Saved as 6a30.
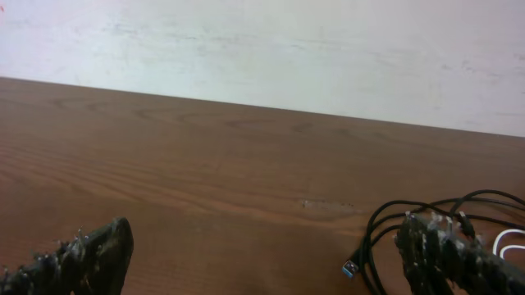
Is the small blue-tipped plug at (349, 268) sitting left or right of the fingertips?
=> right
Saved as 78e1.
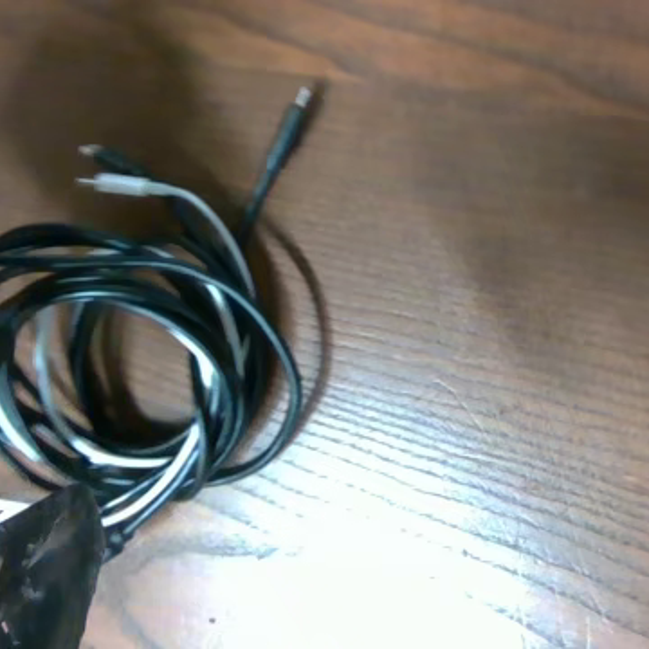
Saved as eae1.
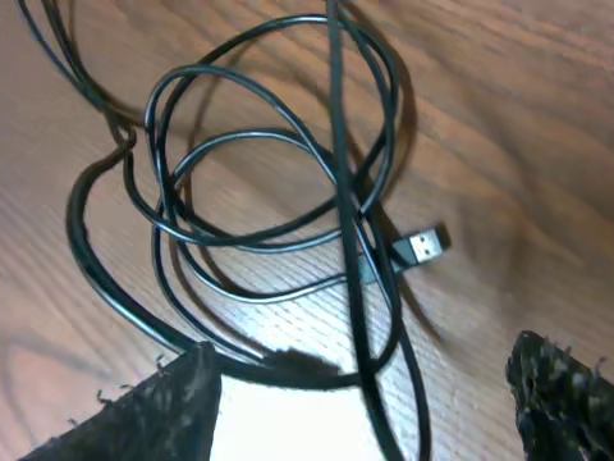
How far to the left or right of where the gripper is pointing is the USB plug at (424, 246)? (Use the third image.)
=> right 3.2 cm
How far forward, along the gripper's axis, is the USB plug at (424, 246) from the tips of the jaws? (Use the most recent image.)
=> approximately 10.0 cm
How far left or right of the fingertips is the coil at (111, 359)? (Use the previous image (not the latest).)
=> left 11.4 cm
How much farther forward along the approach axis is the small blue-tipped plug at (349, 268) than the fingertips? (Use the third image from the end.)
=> approximately 12.6 cm
